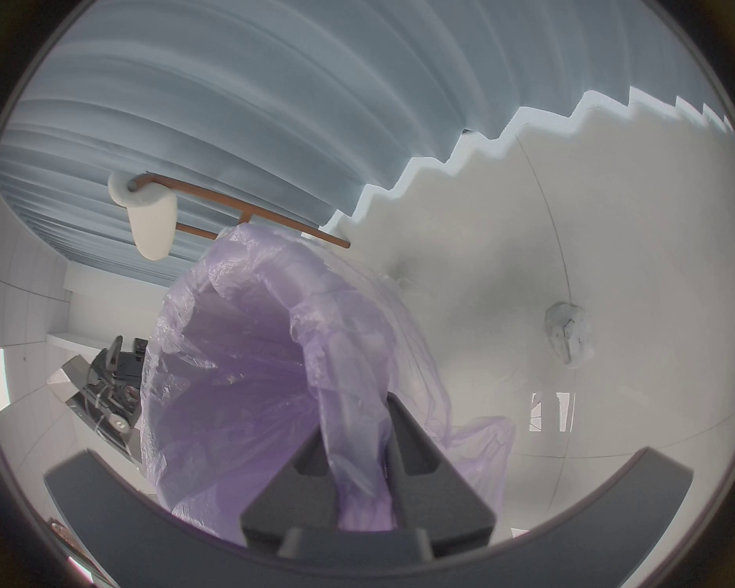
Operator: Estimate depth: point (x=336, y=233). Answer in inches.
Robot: Somewhere near 32.4 in.
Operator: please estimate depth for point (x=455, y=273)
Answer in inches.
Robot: The depth is 17.4 in.
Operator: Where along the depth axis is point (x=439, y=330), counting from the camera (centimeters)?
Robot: It's about 44.4 cm away.
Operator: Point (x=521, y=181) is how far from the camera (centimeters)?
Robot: 34.7 cm.
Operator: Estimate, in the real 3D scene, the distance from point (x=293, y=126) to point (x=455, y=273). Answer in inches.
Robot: Just about 23.5 in.
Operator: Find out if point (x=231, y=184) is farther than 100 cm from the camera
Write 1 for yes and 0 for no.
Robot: 0
